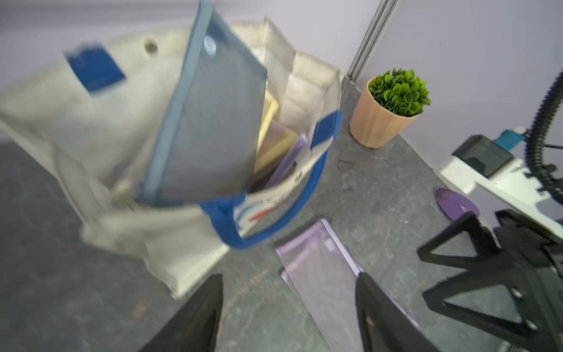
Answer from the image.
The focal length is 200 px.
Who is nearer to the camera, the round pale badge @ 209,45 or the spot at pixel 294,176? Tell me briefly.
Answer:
The nearer one is the spot at pixel 294,176.
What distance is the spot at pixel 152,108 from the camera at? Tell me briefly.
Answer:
Approximately 26.5 cm.
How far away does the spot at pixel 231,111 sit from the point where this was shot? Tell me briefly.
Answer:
I'd estimate 24.8 cm.
